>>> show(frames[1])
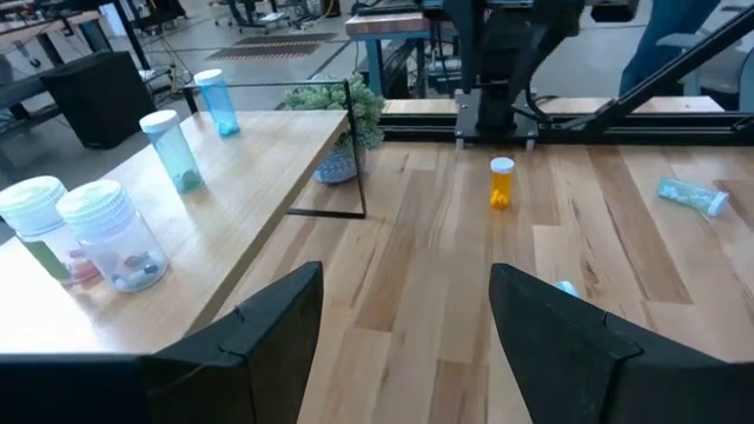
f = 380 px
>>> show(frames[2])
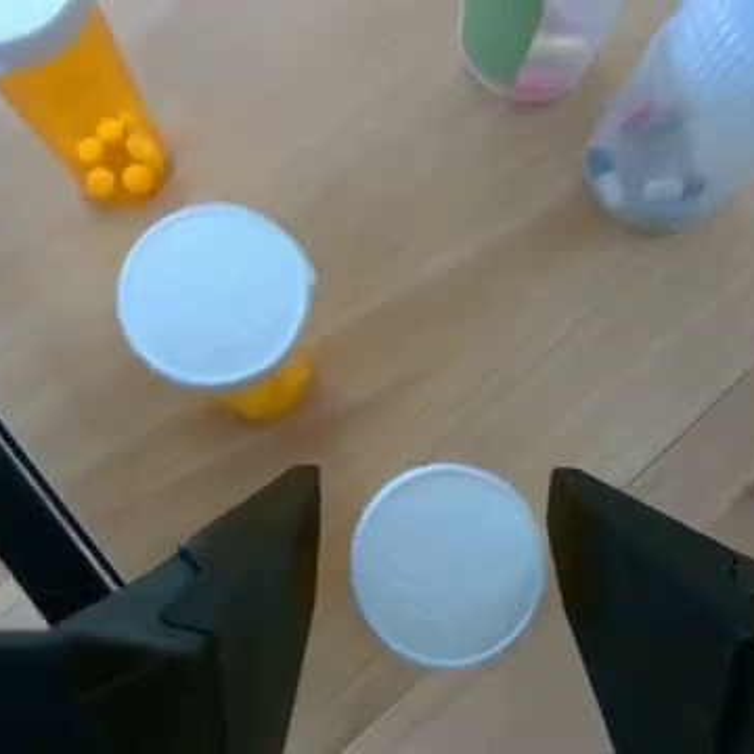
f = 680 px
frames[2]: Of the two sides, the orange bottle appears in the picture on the left.
